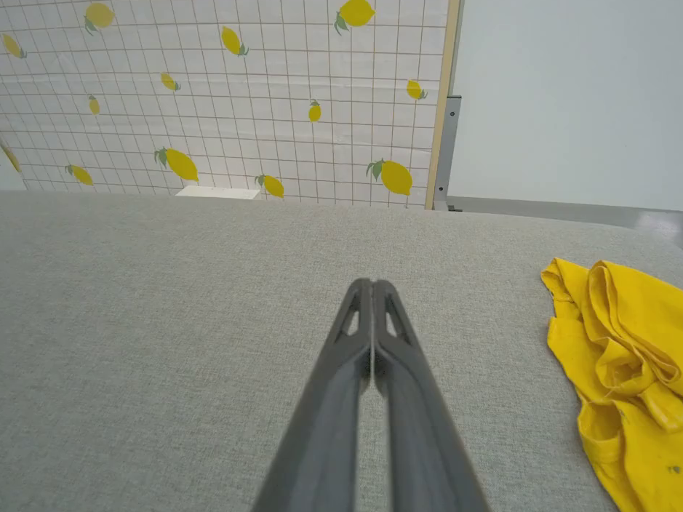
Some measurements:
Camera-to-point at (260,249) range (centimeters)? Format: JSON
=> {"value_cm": 35.9}
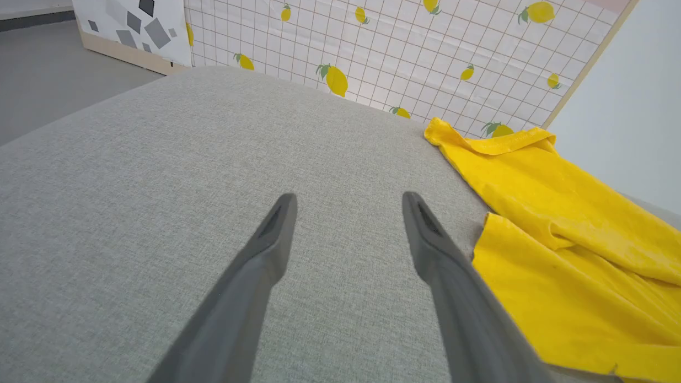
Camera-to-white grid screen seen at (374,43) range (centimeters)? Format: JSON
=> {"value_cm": 79.9}
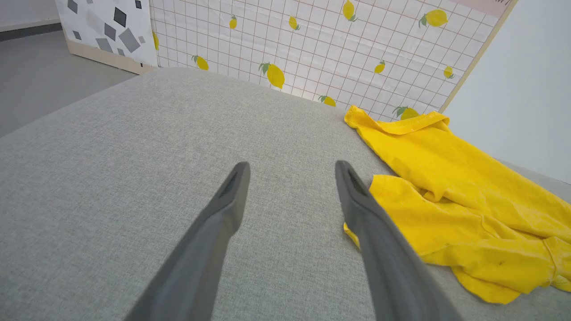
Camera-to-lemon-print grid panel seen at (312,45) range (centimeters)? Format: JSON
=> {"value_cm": 81.6}
